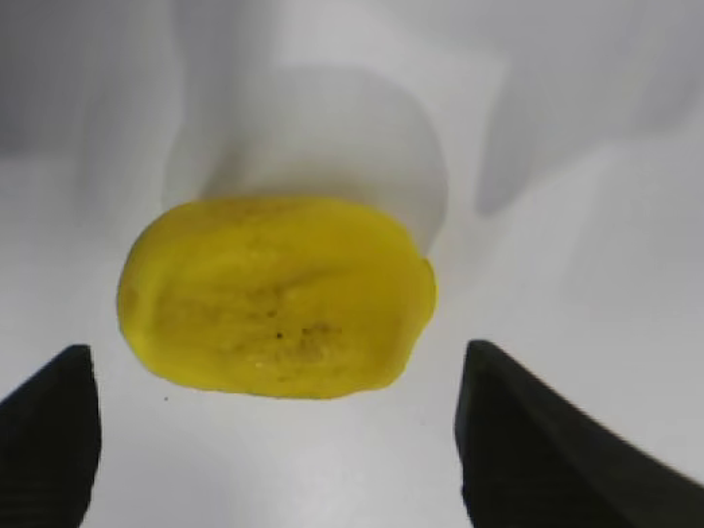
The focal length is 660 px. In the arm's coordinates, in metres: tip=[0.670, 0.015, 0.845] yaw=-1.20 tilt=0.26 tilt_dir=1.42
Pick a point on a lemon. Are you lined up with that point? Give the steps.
Lemon: at (277, 294)
Where the gripper would land: (281, 372)
Error right in the picture ≈ -0.001 m
Error up in the picture ≈ 0.015 m
Picture right, in the arm's axes = (cos(yaw), sin(yaw)) = (cos(-1.20), sin(-1.20)) = (0.362, -0.932)
Picture up, in the arm's axes = (-sin(yaw), cos(yaw)) = (0.932, 0.362)
Move = error right * picture right + error up * picture up = -0.001 * (0.362, -0.932) + 0.015 * (0.932, 0.362) = (0.014, 0.006) m
Goal = tip + move = (0.670, 0.015) + (0.014, 0.006) = (0.684, 0.021) m
Length of the move = sqrt(0.014^2 + 0.006^2) = 0.015 m
Lined up (within 0.02 m)? 0.015 < 0.02, so yes
